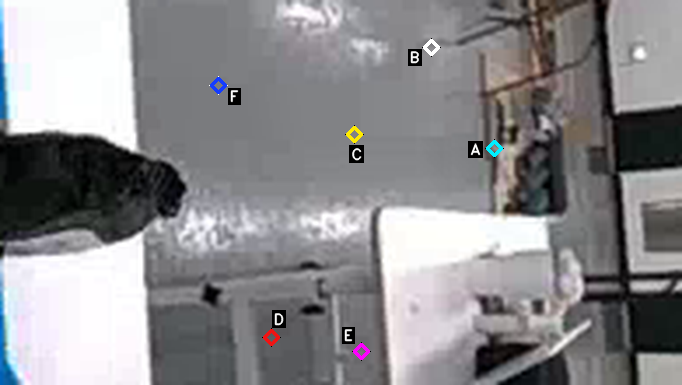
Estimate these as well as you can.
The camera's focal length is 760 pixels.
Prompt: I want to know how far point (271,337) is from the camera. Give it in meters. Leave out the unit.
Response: 2.15

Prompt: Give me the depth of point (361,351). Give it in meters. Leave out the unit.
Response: 2.69

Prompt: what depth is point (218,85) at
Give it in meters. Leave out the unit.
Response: 2.07

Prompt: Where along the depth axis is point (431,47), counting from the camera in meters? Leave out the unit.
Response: 3.83

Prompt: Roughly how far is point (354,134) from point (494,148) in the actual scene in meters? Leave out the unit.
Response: 1.96

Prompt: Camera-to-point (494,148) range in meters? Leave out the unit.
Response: 4.66

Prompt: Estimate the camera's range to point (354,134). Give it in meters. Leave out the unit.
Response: 2.89

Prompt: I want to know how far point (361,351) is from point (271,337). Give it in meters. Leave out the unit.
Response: 0.62

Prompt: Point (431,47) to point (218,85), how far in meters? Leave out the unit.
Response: 1.96

